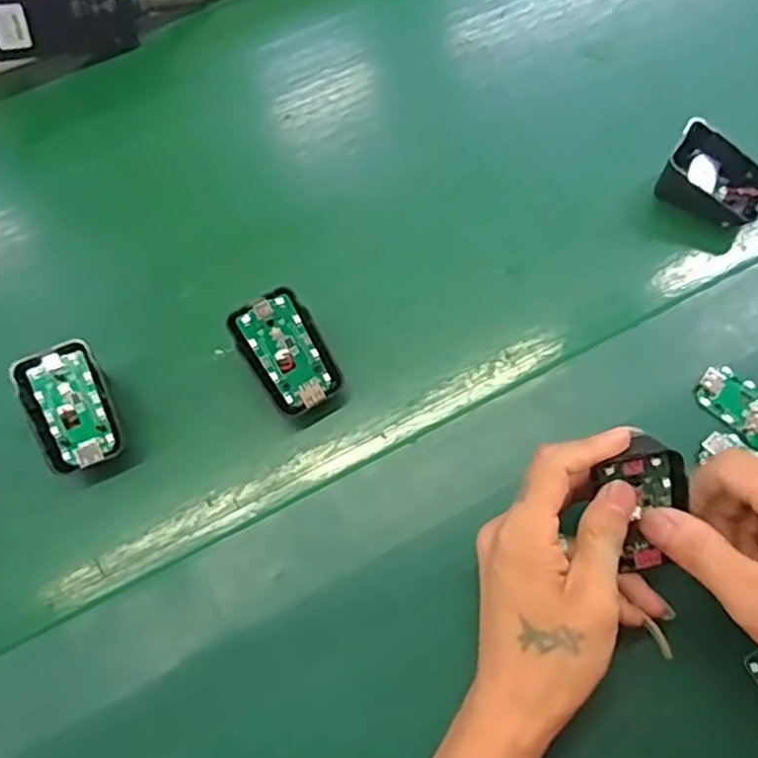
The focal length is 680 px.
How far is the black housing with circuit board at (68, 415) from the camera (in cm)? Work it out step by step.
Opposite edges: (46, 350), (94, 470)
Physical span ≈ 7.4 cm
Span in the image = sqrt((94 - 46)^2 + (470 - 350)^2) = 129 px
Distance = focal length * physical span / span in the image = 680 * 7.4 / 129 = 39.0 cm
